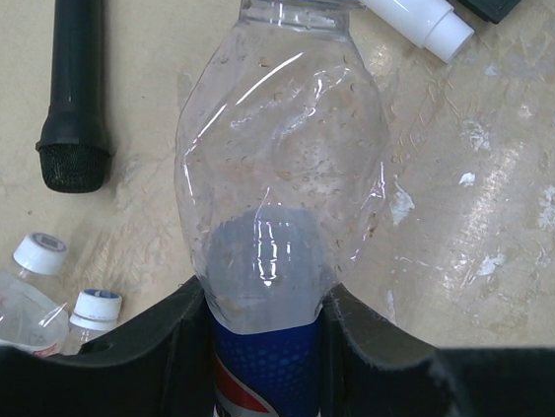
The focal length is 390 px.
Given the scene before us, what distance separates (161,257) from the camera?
0.300m

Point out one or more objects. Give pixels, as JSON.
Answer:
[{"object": "clear bottle", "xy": [278, 162]}]

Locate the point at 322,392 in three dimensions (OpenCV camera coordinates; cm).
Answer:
(1.2, 4.7, 9.8)

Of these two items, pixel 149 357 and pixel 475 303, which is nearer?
pixel 149 357

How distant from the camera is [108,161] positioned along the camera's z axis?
30.6 cm

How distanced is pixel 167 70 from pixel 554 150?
28.9 cm

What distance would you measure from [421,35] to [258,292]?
229mm

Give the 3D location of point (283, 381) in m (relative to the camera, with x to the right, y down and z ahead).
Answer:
(0.002, 0.045, 0.100)

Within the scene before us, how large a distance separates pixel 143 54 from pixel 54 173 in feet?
0.390

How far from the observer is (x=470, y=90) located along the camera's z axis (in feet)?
0.849

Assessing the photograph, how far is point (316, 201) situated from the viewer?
0.090 m

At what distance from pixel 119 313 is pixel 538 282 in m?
0.301

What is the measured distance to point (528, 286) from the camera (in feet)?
0.796

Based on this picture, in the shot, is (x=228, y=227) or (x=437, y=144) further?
(x=437, y=144)

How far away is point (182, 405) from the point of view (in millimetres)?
81

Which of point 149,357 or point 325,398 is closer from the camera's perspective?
point 149,357

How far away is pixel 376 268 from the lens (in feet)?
0.868

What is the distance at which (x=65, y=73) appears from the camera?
289mm
